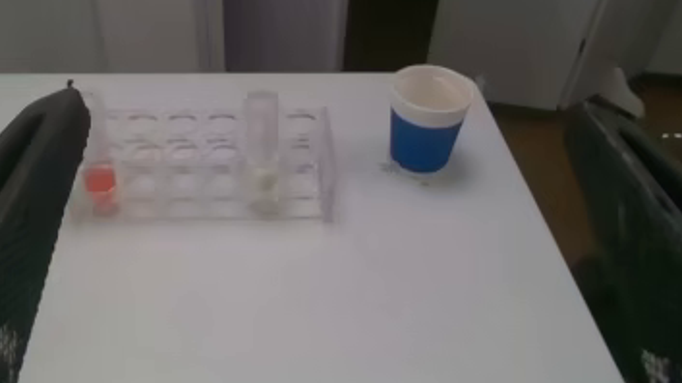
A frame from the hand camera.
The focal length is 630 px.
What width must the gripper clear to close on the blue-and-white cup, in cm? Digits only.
7.0
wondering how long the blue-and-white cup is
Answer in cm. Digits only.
10.0
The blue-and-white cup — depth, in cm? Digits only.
59.8
